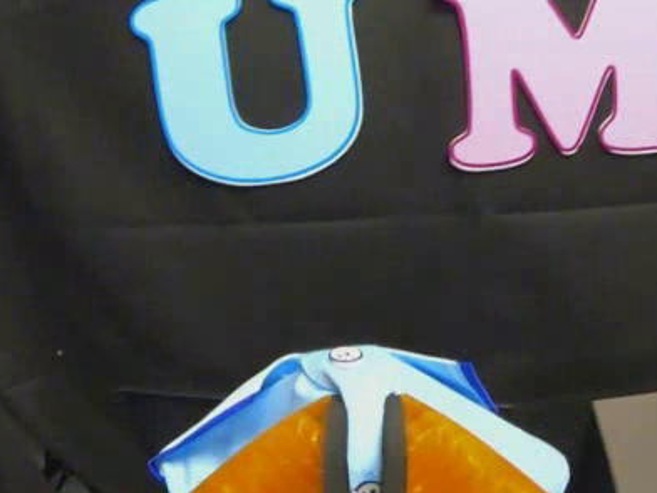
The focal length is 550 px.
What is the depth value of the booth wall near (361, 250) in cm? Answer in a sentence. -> From where the picture was taken, the booth wall near (361, 250) is about 77.1 centimeters away.
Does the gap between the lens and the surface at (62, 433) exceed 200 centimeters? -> No.
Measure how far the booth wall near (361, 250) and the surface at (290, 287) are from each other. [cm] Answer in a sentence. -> The direct distance between the booth wall near (361, 250) and the surface at (290, 287) works out to 12.4 centimeters.
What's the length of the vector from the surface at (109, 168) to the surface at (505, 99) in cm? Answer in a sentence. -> The surface at (505, 99) lies at a distance from the surface at (109, 168) of about 57.8 centimeters.
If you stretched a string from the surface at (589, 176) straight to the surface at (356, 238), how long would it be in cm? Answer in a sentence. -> The segment joining the surface at (589, 176) and the surface at (356, 238) has a length of 34.0 centimeters.
